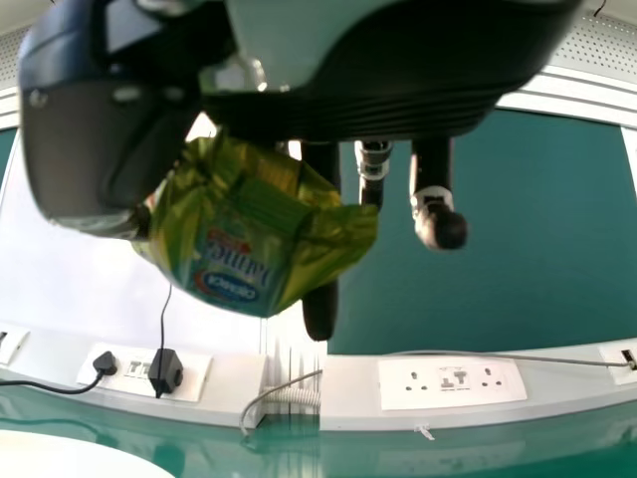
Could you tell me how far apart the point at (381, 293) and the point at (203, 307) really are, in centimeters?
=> 31.5 centimeters
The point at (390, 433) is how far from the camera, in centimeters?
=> 47.0 centimeters
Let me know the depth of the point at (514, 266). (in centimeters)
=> 62.2 centimeters
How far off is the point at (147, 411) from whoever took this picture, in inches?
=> 19.5 inches
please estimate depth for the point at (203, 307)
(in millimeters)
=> 636 millimeters
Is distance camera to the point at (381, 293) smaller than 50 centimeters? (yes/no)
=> no
